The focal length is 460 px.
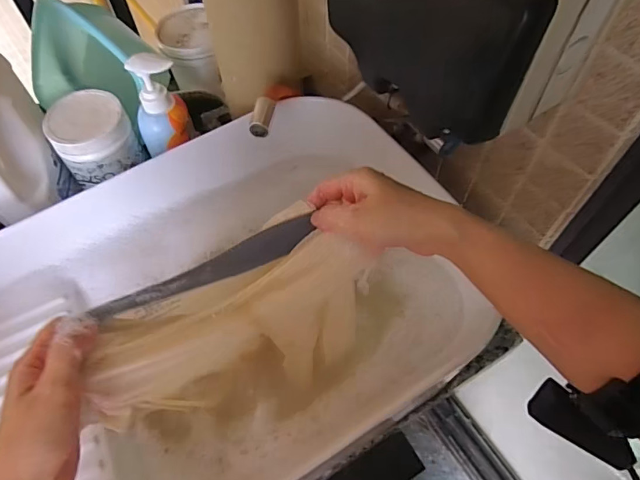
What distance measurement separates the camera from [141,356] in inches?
13.38

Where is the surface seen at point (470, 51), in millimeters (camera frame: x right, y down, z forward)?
(103, -129, 317)

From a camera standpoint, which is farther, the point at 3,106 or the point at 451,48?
the point at 3,106

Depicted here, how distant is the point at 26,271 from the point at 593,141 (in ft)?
1.936

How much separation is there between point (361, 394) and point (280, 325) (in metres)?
0.103

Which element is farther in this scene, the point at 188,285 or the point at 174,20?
the point at 174,20

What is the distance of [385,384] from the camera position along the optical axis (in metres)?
0.453

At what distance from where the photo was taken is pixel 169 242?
1.915ft

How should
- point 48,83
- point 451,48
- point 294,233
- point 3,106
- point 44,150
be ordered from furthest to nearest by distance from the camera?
point 48,83
point 44,150
point 3,106
point 294,233
point 451,48

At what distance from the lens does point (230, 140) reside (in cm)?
60.4

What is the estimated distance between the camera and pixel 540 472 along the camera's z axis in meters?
1.324

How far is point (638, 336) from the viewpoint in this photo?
300mm

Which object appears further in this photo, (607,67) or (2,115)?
(2,115)

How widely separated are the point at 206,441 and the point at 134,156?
1.217 ft

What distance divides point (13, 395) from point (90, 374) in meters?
0.047

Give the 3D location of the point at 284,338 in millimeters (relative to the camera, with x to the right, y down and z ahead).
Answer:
(-36, 99, 459)

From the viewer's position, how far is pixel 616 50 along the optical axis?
0.327 meters

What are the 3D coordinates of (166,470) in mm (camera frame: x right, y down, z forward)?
(-145, 217, 424)

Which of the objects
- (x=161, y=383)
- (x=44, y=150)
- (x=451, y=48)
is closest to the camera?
(x=451, y=48)

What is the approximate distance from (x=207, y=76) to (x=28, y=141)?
0.979ft

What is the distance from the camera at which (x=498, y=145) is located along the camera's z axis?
473mm

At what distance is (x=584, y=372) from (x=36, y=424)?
36.2cm

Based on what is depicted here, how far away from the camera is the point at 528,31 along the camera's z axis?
0.935ft
